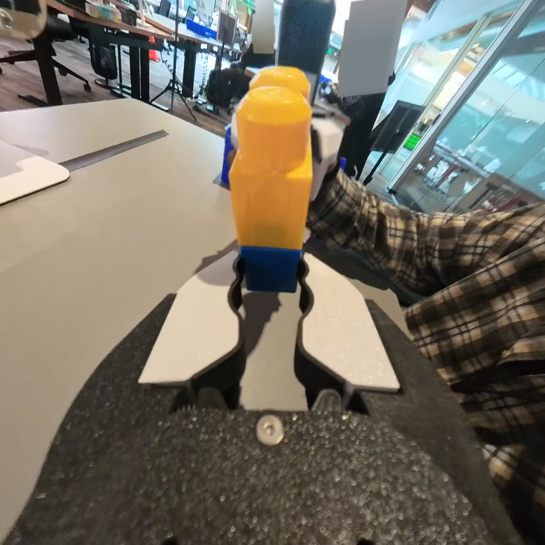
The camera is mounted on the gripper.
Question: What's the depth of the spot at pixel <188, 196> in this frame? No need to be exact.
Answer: Around 16 inches.

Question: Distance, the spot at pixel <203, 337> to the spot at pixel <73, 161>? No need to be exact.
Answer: I get 18 inches.

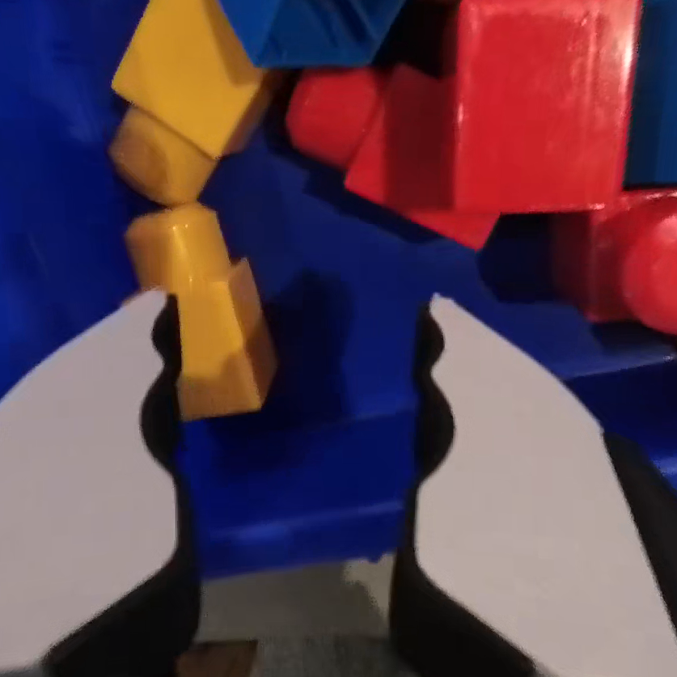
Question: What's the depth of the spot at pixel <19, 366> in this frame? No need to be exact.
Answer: Around 6 inches.

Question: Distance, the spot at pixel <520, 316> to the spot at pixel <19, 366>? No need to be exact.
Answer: I get 6 inches.

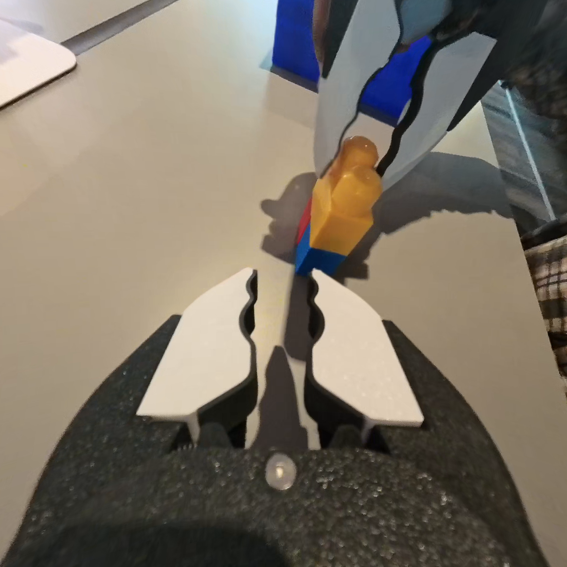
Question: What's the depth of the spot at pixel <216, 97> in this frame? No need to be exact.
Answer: Around 13 inches.

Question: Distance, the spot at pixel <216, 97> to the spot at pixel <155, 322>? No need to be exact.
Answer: I get 12 inches.

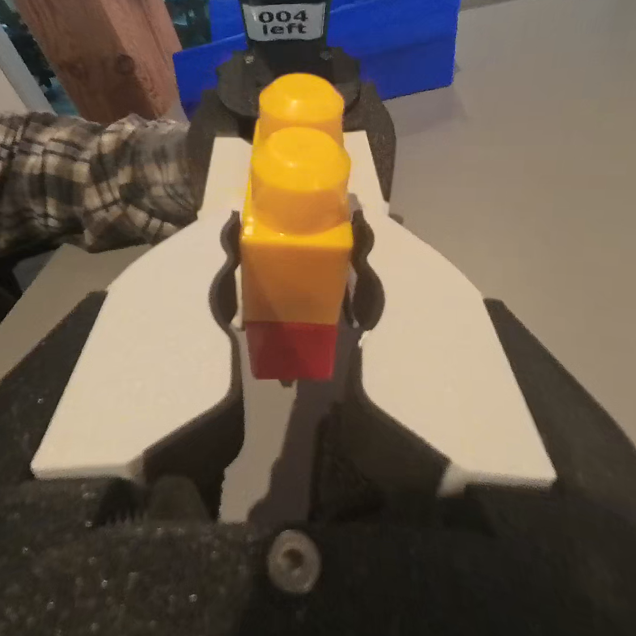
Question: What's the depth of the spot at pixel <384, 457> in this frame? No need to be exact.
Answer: Around 3 inches.

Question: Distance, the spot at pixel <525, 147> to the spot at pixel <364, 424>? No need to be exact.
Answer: I get 14 inches.

